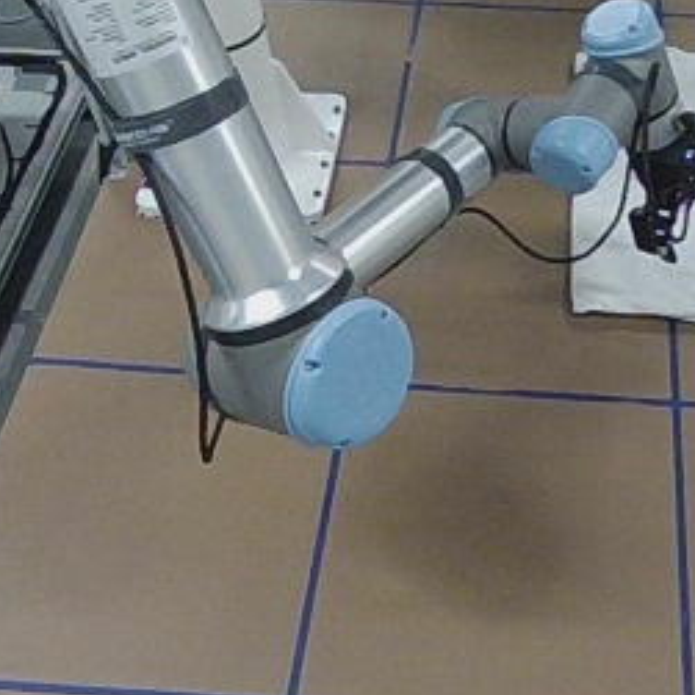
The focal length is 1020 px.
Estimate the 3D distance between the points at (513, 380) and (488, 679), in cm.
38.4
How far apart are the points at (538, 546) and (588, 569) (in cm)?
5.9
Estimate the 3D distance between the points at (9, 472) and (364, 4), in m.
0.981
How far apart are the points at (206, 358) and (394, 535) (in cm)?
37.8
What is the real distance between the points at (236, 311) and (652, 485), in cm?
59.0
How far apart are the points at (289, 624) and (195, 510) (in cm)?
18.2
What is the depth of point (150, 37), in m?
0.634
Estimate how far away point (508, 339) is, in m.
1.295
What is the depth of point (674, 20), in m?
1.688
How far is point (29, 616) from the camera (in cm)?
107.8
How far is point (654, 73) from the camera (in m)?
1.014
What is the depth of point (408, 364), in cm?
79.9
